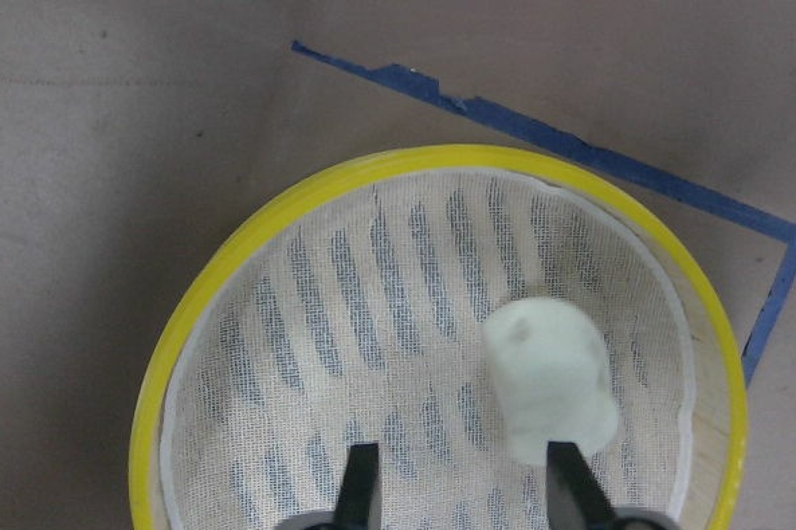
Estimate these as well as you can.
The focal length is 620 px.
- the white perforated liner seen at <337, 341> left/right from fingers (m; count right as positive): -0.043
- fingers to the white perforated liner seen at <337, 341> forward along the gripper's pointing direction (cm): 8.5
